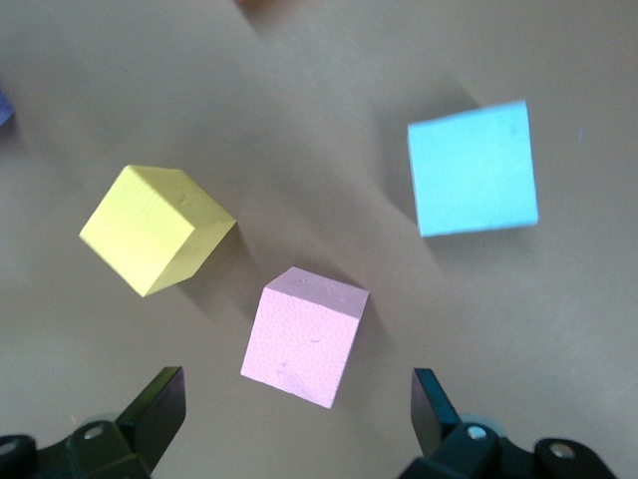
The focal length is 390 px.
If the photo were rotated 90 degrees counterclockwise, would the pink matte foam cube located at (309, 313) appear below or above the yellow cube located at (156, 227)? above
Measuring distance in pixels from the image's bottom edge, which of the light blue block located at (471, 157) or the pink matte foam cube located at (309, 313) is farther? the light blue block
